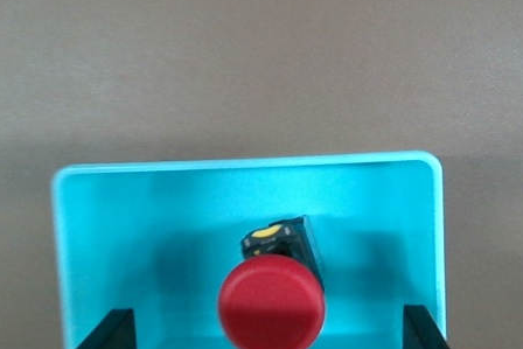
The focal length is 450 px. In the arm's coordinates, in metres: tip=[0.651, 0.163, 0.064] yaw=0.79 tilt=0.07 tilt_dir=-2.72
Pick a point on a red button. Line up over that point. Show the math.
Red button: at (272, 309)
Where the gripper would land: (271, 317)
Gap right in the image ≈ 0.001 m
Gap up in the image ≈ 0.005 m
Image right, in the arm's axes = (cos(yaw), sin(yaw)) = (cos(0.79), sin(0.79)) = (0.704, 0.710)
Image up, in the arm's axes = (-sin(yaw), cos(yaw)) = (-0.710, 0.704)
Move = gap right × image right + gap up × image up = 0.001 × (0.704, 0.710) + 0.005 × (-0.710, 0.704) = (-0.003, 0.004) m
Goal = tip + move = (0.651, 0.163) + (-0.003, 0.004) = (0.648, 0.167) m
Length of the move = √((-0.003)² + 0.004²) = 0.005 m
Lined up before the move (within 0.02 m)? 0.005 < 0.02, so yes
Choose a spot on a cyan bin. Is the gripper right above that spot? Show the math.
Cyan bin: at (111, 211)
Where the gripper would land: (271, 317)
Gap right in the image ≈ -0.074 m
Gap up in the image ≈ 0.034 m
Image right, in the arm's axes = (cos(yaw), sin(yaw)) = (cos(0.79), sin(0.79)) = (0.704, 0.710)
Image up, in the arm's axes = (-sin(yaw), cos(yaw)) = (-0.710, 0.704)
Move = gap right × image right + gap up × image up = -0.074 × (0.704, 0.710) + 0.034 × (-0.710, 0.704) = (-0.076, -0.029) m
Goal = tip + move = (0.651, 0.163) + (-0.076, -0.029) = (0.575, 0.134) m
Length of the move = √((-0.076)² + (-0.029)²) = 0.081 m
Lined up (within 0.02 m)? 0.081 ≥ 0.02, so no
